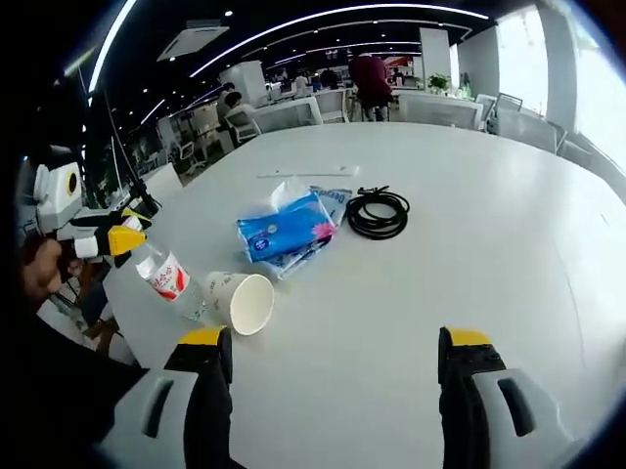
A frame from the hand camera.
(1) How far away from the viewer does the blue tissue pack seen at (284, 227) sit in mm? No need to be exact. Digits only.
Solution: 308
(2) Compute the depth of the red label seen at (166, 278) in camera coordinates. (Unit: mm) No need to be exact. Digits only.
Solution: 201
(3) Which one's nearer, the paper cup seen at (242, 301) or the round white table seen at (489, 225)?
Solution: paper cup
(4) Which sits further from the lens, the long white strip seen at (308, 174) or the spot at pixel (188, 176)?
Solution: spot at pixel (188, 176)
(5) Can you tell how much farther the camera is from the spot at pixel (407, 80) than from the spot at pixel (167, 308) in mm? No need to be exact. Digits only.
Solution: 2911
(6) I'd like to know which is nearer the camera: the spot at pixel (409, 336) or the spot at pixel (420, 131).
Solution: spot at pixel (409, 336)
(7) How far away from the viewer does the spot at pixel (443, 189) sit in mm? No need to be exact. Digits only.
Solution: 403
(8) Camera distance of the spot at pixel (338, 381) in mm? No need to be exact. Digits only.
Solution: 185
